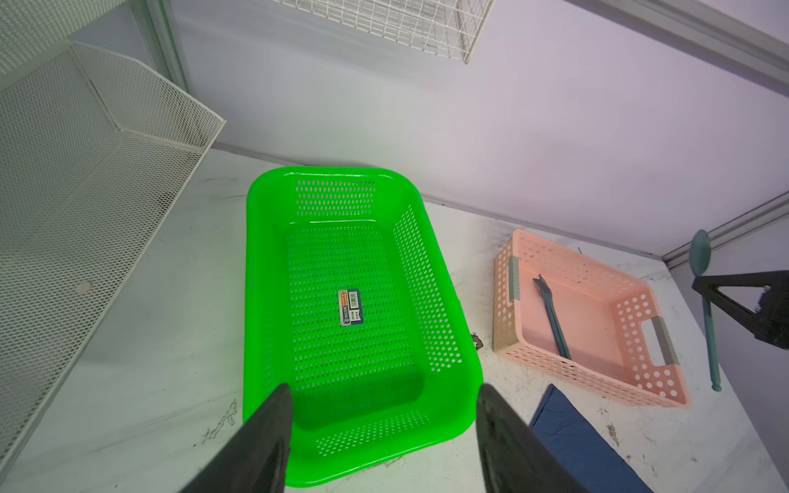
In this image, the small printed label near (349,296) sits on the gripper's left.
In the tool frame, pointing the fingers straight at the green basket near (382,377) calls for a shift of 0.4cm left and 24.9cm down.
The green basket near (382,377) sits 39.5cm from the camera.
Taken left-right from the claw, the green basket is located 0.4cm left.
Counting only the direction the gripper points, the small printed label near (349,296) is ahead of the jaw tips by 29.9cm.
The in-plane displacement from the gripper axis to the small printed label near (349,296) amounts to 5.6cm left and 18.3cm down.
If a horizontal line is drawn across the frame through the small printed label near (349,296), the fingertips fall below it.
